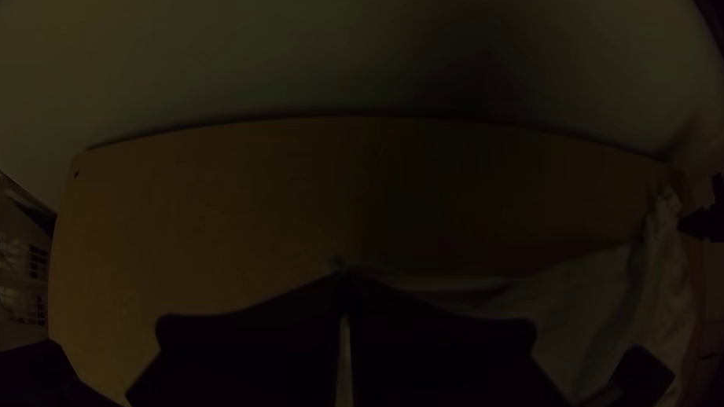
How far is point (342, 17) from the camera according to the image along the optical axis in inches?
5.49

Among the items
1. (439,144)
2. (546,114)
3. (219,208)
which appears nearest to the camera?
(219,208)

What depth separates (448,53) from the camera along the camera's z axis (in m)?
0.174

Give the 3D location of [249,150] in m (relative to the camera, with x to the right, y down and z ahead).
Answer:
(-0.082, -0.039, 0.185)

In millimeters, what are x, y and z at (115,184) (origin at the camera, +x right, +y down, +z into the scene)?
(-213, -18, 164)

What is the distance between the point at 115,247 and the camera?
145mm

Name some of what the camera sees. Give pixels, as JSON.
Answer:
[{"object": "t-shirt", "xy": [567, 306]}]

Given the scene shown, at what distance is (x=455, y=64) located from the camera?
185 millimetres

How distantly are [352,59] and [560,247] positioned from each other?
21.9 centimetres

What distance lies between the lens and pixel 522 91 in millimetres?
211

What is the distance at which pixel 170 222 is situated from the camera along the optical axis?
0.158 m

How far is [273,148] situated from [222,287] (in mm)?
103

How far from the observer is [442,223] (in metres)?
0.176

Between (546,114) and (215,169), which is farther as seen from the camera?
(546,114)

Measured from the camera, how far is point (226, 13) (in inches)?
4.66

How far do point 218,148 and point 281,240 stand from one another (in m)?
0.091

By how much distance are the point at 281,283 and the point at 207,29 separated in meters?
0.169

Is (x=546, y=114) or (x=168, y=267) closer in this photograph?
(x=168, y=267)
